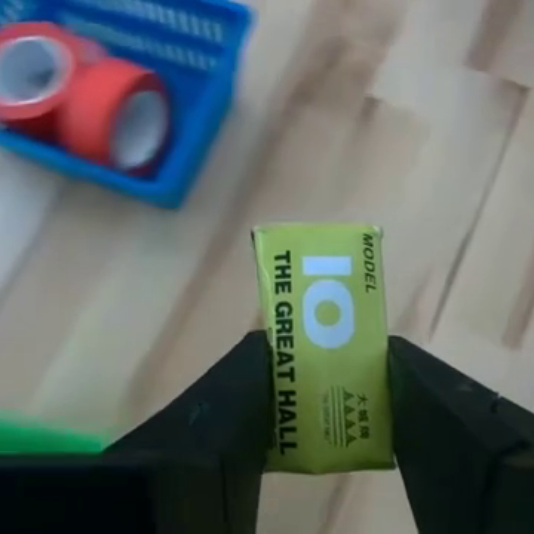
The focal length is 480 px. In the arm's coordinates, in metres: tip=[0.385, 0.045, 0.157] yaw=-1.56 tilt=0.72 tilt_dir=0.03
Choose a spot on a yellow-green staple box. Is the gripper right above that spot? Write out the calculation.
Yellow-green staple box: pixel (322, 349)
Spot straight below the gripper: (327, 355)
Error right in the image ~ -0.002 m
Error up in the image ~ -0.001 m
Image right, in the arm's axes = (cos(yaw), sin(yaw)) = (cos(-1.56), sin(-1.56)) = (0.011, -1.000)
Image up, in the arm's axes = (-sin(yaw), cos(yaw)) = (1.000, 0.011)
Move = error right * image right + error up * image up = -0.002 * (0.011, -1.000) + (-0.001) * (1.000, 0.011) = (-0.001, 0.002) m
New position = tip + move = (0.385, 0.045) + (-0.001, 0.002) = (0.384, 0.047) m
Length of the move = sqrt((-0.001)**2 + 0.002**2) = 0.002 m
Lined up (within 0.02 m)? 0.002 < 0.02, so yes
